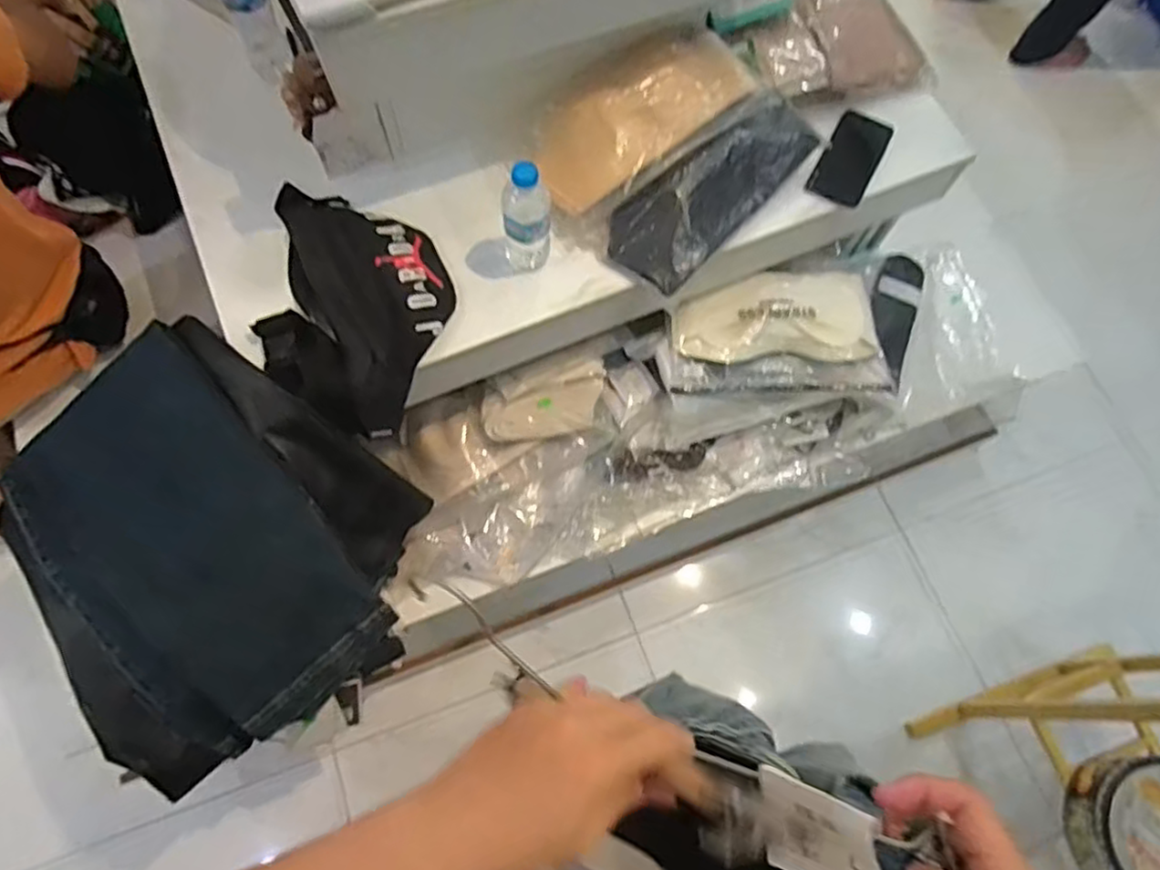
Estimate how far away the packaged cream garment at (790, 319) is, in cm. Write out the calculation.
Edge pixels: (655, 353), (879, 339)
Real size across the view ≈ 35.0 cm
Size in pixels = √((879 − 655)² + (353 − 339)²) = 224 px
Focal length ≈ 700 px
Depth = focal length × real size ÷ size in pixels = 700 × 35.0 ÷ 224 = 109.4 cm
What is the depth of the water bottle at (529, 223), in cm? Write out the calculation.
Edge pixels: (526, 159), (526, 271)
Real size across the view ≈ 14.1 cm
Size in pixels = 271 − 159 = 112 px
Depth = focal length × real size ÷ size in pixels = 700 × 14.1 ÷ 112 = 88.1 cm
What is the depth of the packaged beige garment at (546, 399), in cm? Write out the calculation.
Edge pixels: (480, 422), (603, 386)
Real size across the view ≈ 20.0 cm
Size in pixels = √((603 − 480)² + (422 − 386)²) = 128 px
Depth = focal length × real size ÷ size in pixels = 700 × 20.0 ÷ 128 = 109.4 cm
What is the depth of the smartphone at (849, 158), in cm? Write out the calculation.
Edge pixels: (871, 118), (828, 201)
Real size across the view ≈ 13.7 cm
Size in pixels = √((871 − 828)² + (201 − 118)²) = 93 px
Depth = focal length × real size ÷ size in pixels = 700 × 13.7 ÷ 93 = 103.1 cm
